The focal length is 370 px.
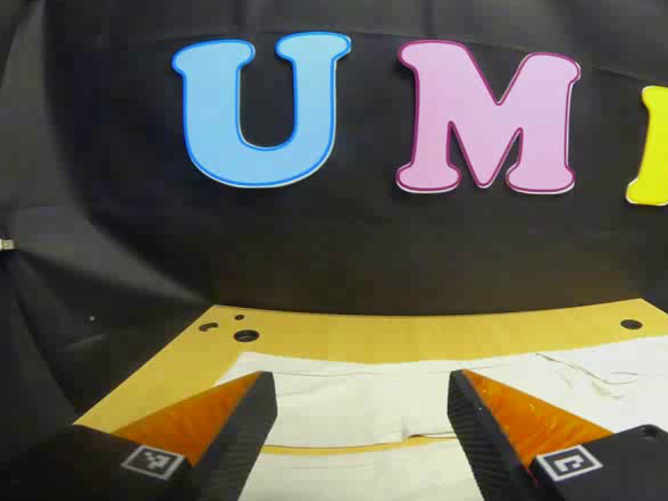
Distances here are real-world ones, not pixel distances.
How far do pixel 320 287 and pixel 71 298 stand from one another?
61.3 centimetres

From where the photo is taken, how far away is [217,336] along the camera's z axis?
721mm

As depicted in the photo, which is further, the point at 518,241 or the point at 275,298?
the point at 275,298

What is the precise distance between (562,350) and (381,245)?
0.428 metres

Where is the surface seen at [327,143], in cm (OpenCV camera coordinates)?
(-1.3, -20.8, 60.2)

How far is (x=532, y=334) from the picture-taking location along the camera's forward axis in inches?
25.59

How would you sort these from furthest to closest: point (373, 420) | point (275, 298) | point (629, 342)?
1. point (275, 298)
2. point (629, 342)
3. point (373, 420)

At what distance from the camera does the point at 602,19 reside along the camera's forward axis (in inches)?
16.33

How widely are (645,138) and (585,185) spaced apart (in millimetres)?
200

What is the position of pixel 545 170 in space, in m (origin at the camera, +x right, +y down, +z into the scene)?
(0.393, -0.161, 0.579)

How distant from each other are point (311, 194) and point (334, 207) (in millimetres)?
50

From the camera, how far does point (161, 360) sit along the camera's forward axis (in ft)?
2.010

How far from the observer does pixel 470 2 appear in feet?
1.529

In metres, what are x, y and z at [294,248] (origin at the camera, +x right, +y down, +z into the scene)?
(-0.079, -0.004, 0.725)

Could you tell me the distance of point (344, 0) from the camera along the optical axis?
493 mm

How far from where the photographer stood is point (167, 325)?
843 mm

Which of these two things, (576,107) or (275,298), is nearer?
(576,107)

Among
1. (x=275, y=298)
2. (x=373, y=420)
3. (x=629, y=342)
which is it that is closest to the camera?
(x=373, y=420)

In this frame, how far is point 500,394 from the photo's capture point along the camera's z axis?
0.121 metres

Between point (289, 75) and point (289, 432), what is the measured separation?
63.6cm

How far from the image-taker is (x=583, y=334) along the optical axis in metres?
0.607

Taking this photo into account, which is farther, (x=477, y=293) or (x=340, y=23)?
(x=477, y=293)

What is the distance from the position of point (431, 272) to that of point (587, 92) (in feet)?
1.692
